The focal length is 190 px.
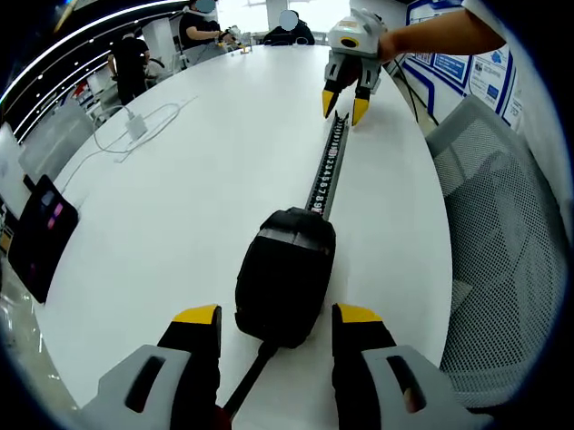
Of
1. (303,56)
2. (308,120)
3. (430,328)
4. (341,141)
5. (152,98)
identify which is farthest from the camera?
(303,56)

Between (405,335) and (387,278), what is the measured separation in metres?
0.060

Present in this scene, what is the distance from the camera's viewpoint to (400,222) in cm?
19.2

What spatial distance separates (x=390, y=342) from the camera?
6.3cm

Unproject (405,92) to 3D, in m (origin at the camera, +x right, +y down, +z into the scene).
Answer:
(2.092, -2.156, 2.401)

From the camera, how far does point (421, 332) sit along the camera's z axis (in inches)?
4.90

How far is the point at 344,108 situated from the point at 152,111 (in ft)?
1.879

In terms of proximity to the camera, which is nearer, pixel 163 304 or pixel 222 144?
pixel 163 304

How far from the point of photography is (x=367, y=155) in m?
0.255

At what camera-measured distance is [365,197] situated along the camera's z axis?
0.212 metres

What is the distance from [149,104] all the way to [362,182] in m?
0.768

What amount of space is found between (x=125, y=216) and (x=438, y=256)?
41.3 centimetres

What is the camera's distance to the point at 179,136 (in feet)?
1.021

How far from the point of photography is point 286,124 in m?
0.304

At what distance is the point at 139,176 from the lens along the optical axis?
25.5cm

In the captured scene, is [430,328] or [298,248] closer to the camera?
[298,248]

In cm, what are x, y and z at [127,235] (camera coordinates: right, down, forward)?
(-21.3, 2.6, 19.2)

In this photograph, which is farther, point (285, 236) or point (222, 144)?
point (222, 144)

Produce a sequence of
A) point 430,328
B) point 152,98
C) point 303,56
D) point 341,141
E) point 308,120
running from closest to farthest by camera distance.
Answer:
1. point 430,328
2. point 341,141
3. point 308,120
4. point 152,98
5. point 303,56

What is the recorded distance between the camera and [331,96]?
27.0 cm

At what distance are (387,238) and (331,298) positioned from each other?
0.290 ft

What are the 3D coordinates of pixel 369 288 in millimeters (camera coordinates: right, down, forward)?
(75, 66, 155)

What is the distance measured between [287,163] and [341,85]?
174 millimetres
